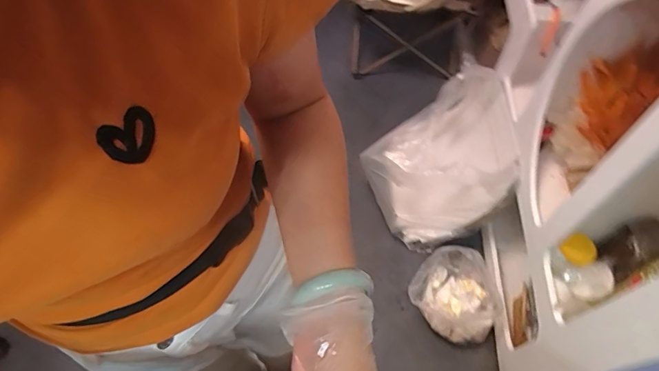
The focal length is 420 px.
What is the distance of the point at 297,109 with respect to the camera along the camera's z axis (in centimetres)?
36.2

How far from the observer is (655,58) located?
0.89 m

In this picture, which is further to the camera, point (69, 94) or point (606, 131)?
point (606, 131)

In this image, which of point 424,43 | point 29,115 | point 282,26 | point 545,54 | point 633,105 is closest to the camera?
point 29,115

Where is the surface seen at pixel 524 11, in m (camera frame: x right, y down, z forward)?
(0.583, -0.520, 1.253)

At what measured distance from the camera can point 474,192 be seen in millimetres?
1245

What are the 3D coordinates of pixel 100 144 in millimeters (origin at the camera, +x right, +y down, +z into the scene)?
(-105, -19, 192)

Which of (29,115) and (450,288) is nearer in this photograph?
(29,115)

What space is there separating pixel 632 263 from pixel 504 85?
0.67 metres

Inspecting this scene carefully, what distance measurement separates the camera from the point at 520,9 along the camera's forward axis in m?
1.28

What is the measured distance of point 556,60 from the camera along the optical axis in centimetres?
120.9

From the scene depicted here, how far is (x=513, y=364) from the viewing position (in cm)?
119.6

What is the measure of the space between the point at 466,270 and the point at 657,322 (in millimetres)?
710

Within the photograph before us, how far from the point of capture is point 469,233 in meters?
1.42

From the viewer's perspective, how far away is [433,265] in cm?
134.9

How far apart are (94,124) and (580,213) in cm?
114.5

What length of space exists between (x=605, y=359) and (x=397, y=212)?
0.71m

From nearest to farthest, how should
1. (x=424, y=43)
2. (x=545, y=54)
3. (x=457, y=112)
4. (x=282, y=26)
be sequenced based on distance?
(x=282, y=26) < (x=545, y=54) < (x=457, y=112) < (x=424, y=43)

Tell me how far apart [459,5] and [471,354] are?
1.29 meters

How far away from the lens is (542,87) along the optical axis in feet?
4.13

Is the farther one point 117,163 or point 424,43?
point 424,43

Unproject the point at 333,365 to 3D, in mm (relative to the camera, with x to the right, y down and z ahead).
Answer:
(3, 115, 267)

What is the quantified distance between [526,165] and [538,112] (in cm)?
15.8
